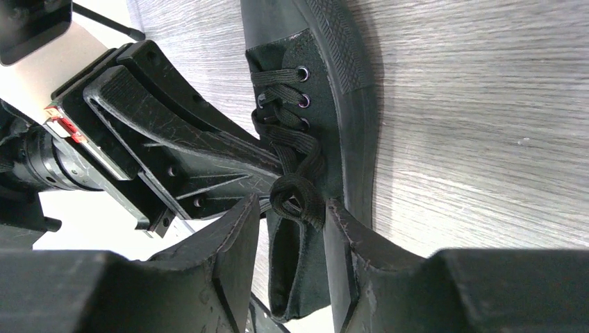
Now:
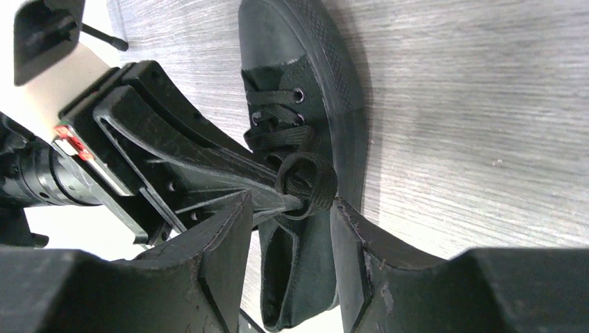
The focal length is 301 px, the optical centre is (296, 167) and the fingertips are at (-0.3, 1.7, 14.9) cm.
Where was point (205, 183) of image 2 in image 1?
[207, 168]
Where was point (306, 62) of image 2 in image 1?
[309, 36]
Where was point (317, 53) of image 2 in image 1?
[320, 26]
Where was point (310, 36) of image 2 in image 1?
[312, 7]
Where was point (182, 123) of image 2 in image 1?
[179, 105]
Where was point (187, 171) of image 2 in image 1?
[186, 156]
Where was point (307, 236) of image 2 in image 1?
[314, 224]
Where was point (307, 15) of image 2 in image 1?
out of view
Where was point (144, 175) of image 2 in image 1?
[141, 159]
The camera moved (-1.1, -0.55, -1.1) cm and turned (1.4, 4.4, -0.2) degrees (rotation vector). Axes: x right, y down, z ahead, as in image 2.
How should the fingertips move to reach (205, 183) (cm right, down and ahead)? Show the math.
Match in image 1: (207, 168)
Lens distortion: small
Without the rotation = (207, 168) rotated by (-1.4, -4.4, 0.2) degrees = (181, 175)
Shift in x = 181 − 205 = -24 px
Pixels from centre = 181 − 296 = -115 px
Depth = (focal length × move right − pixels from centre × move ahead) ÷ shift = (301 × (-1.1) − (-115) × (-1.1)) ÷ (-24) = (-331.1 − 126.5) ÷ (-24) = -457.6 ÷ (-24) = 19.1 cm
Right of the camera = (x − centre x) × depth ÷ focal length = (205 − 296) × 19.1 ÷ 301 = -5.8 cm
Down from the camera = (y − centre y) × depth ÷ focal length = (183 − 167) × 19.1 ÷ 301 = 1.0 cm
From the fingertips = (right, down, depth) − fingertips = (-5.8, 1.0, 19.1) − (-0.3, 1.7, 14.9) = (-5.5, -0.7, 4.2) cm
Between the fingers? no
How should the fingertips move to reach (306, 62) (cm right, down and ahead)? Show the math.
Match in image 1: (309, 36)
Lens distortion: small
Without the rotation = (309, 36) rotated by (-1.4, -4.4, 0.2) degrees = (286, 45)
Shift in x = 286 − 306 = -20 px
Pixels from centre = 286 − 296 = -10 px
Depth = (focal length × move right − pixels from centre × move ahead) ÷ shift = (301 × (-1.1) − (-10) × (-1.1)) ÷ (-20) = (-331.1 − 11) ÷ (-20) = -342.1 ÷ (-20) = 17.1 cm
Right of the camera = (x − centre x) × depth ÷ focal length = (306 − 296) × 17.1 ÷ 301 = 0.6 cm
Down from the camera = (y − centre y) × depth ÷ focal length = (62 − 167) × 17.1 ÷ 301 = -6.0 cm
From the fingertips = (right, down, depth) − fingertips = (0.6, -6.0, 17.1) − (-0.3, 1.7, 14.9) = (0.9, -7.7, 2.2) cm
Between the fingers? no
